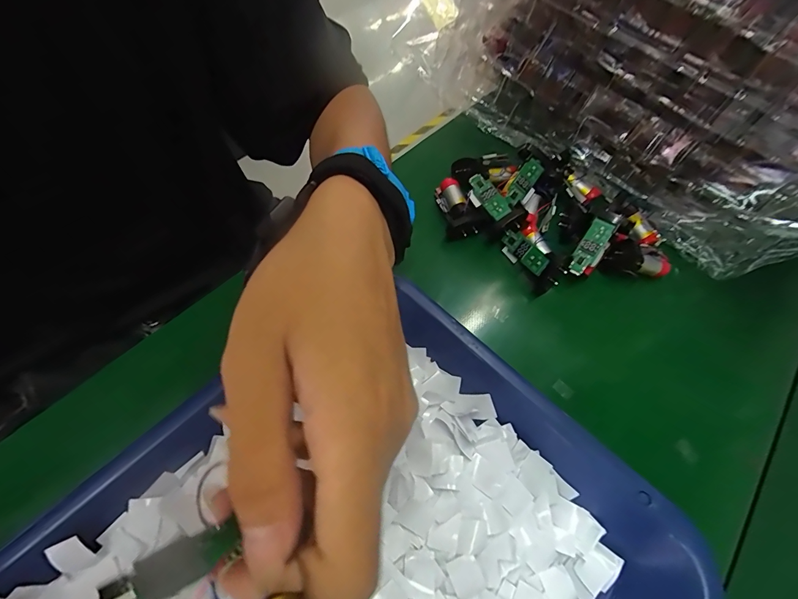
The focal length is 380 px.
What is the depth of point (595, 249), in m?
0.27
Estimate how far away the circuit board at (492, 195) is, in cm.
29.4
